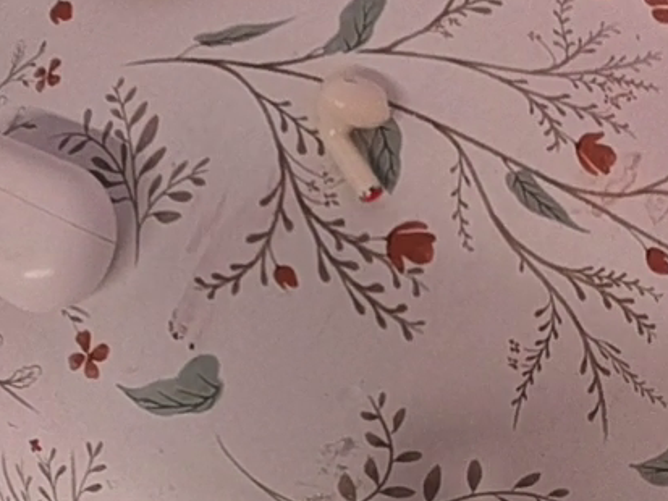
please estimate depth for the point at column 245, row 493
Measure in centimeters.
12.1 cm
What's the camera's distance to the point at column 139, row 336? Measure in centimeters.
13.3 cm
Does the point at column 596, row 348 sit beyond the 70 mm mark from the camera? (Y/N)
Y
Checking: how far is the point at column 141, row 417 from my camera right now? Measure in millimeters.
128 mm
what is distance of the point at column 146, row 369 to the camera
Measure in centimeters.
13.1 cm
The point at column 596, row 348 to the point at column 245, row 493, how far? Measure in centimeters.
8.9 cm
